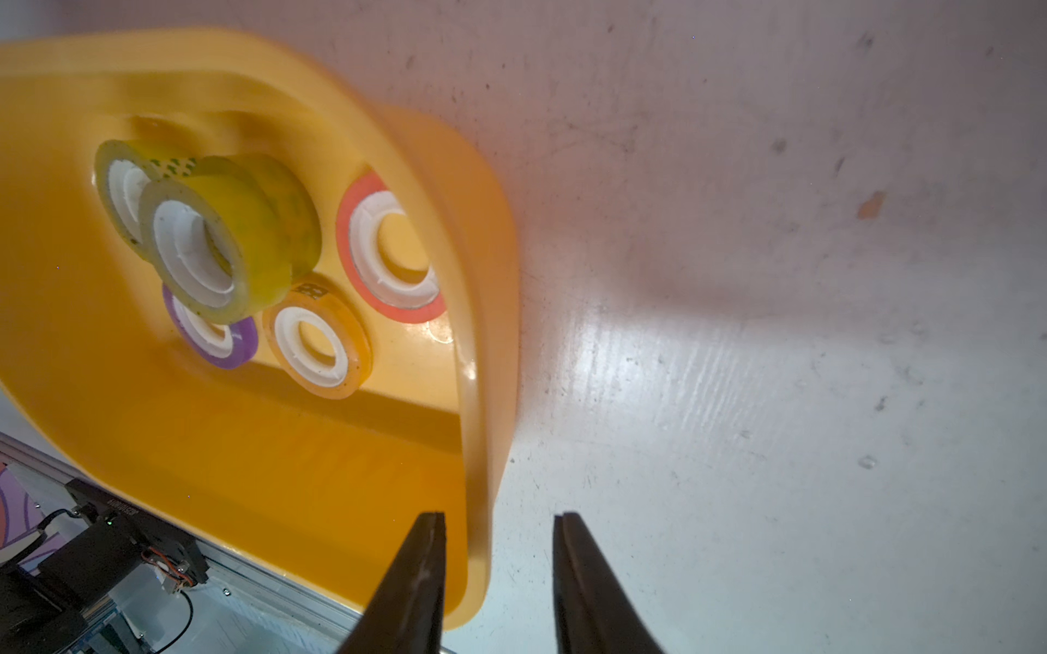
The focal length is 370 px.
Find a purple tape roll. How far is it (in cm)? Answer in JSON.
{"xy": [227, 350], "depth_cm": 19.6}
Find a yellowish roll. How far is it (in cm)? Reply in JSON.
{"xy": [132, 164], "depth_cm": 14.4}
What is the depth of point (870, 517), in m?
0.13
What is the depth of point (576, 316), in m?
0.13
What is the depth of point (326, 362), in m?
0.18
